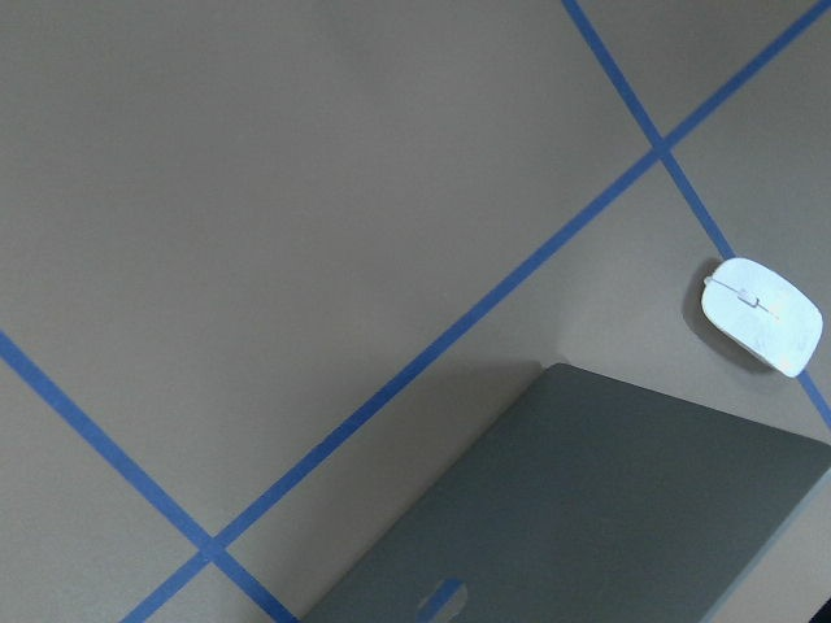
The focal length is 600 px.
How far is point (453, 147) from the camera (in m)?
0.390
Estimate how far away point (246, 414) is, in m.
0.366
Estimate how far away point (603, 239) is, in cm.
42.3
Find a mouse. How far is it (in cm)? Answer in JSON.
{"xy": [755, 305], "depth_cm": 43.9}
